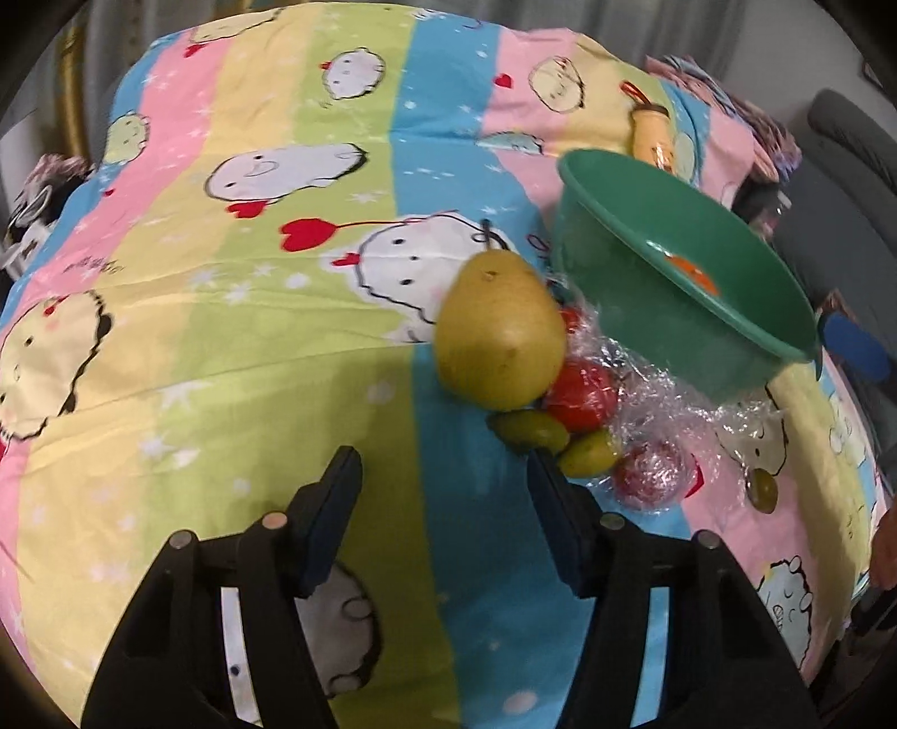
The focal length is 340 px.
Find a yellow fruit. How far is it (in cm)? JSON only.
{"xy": [499, 342], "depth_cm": 11.4}
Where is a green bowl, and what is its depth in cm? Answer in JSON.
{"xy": [624, 213], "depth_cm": 24.1}
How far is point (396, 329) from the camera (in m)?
0.164
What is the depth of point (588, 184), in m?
0.211
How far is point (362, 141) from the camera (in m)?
0.351
